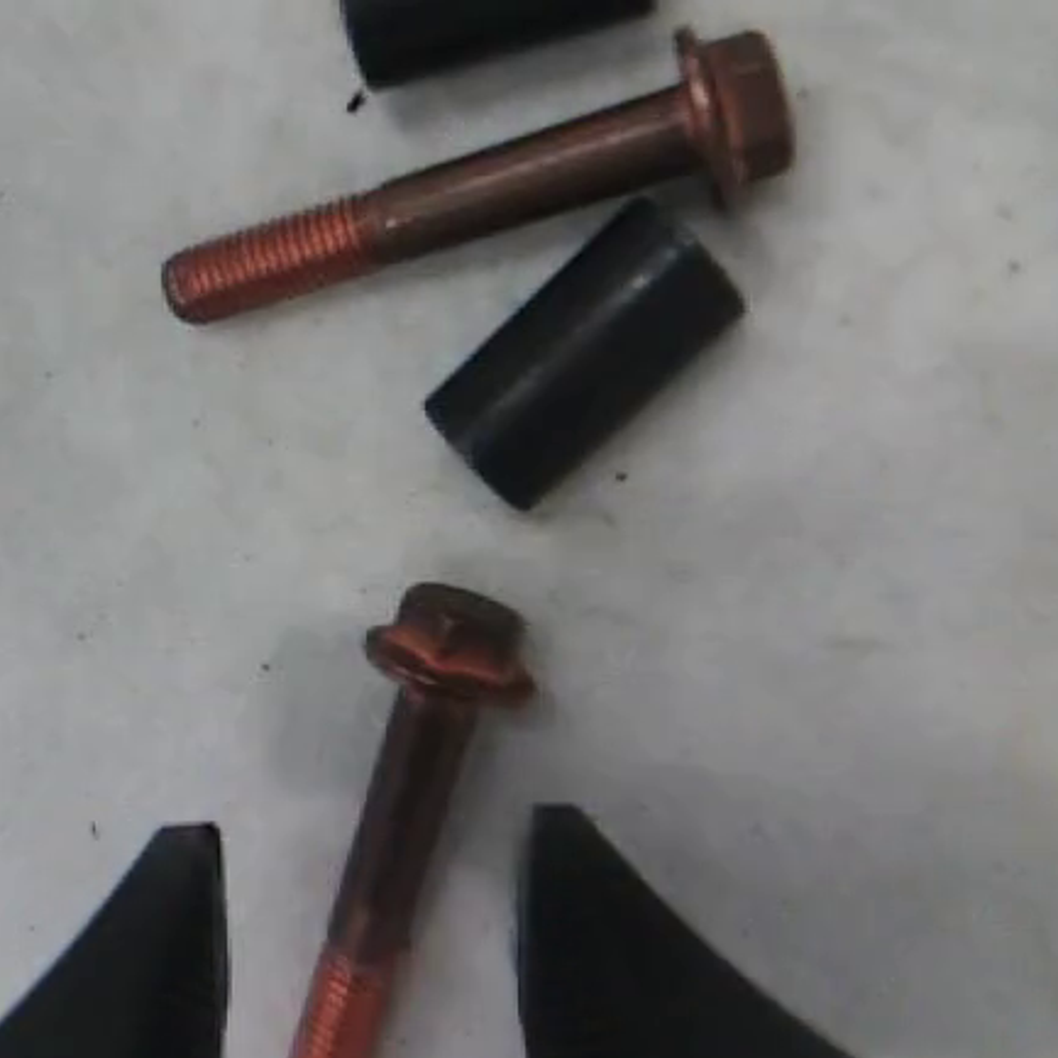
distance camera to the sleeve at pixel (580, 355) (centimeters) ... 13
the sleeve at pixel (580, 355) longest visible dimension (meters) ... 0.03
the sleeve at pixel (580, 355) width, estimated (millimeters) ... 17
